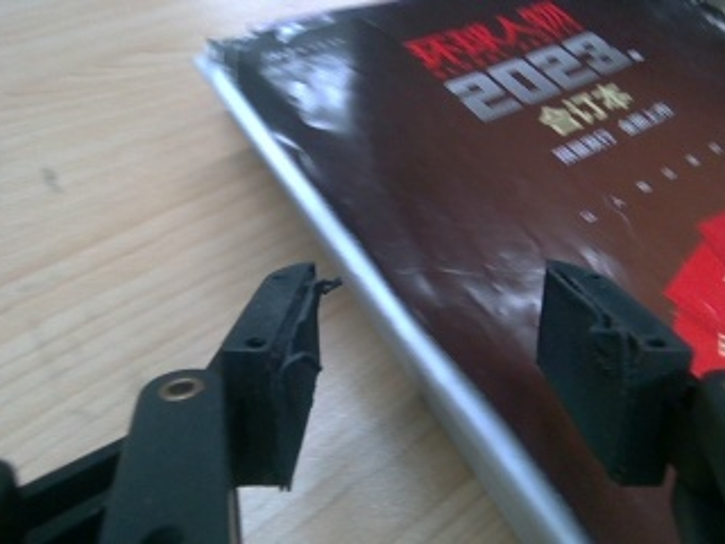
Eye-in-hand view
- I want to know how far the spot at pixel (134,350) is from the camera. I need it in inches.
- 6.3 inches.
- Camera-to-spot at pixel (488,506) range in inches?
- 5.4 inches.
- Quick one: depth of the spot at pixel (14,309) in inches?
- 6.5 inches.
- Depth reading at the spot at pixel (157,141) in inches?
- 8.3 inches.
